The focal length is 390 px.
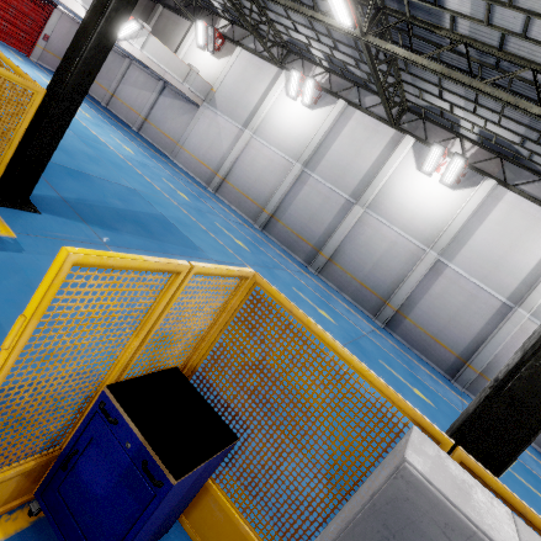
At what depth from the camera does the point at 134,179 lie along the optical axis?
13966 mm

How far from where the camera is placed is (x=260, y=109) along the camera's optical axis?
21732 millimetres

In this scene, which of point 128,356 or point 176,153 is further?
point 176,153

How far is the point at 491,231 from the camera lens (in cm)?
1721

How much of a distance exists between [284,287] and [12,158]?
9095 millimetres

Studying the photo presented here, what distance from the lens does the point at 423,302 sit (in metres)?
18.2

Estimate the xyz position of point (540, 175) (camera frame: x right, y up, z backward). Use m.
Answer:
(11.11, 3.99, -16.54)

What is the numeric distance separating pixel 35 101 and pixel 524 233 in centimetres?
1799

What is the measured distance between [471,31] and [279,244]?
12813mm

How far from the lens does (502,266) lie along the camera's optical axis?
55.8 feet

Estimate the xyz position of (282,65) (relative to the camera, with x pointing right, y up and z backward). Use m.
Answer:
(0.66, 11.63, -21.52)

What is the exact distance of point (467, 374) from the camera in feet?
56.4

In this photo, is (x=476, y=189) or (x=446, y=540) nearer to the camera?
(x=446, y=540)

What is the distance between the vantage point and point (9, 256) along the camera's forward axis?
5435 millimetres

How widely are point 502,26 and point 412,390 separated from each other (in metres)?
10.3

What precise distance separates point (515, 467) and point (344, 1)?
1393 cm

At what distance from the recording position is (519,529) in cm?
247

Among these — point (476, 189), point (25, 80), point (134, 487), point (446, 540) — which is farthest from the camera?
point (476, 189)

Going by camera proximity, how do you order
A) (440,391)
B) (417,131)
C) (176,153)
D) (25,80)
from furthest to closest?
(176,153)
(417,131)
(440,391)
(25,80)

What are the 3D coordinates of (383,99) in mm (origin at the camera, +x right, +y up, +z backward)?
(4652, 7128, -16000)

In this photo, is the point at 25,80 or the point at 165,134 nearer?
the point at 25,80

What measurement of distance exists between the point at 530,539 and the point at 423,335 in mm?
16618

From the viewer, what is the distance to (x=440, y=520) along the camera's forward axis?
2.23 meters
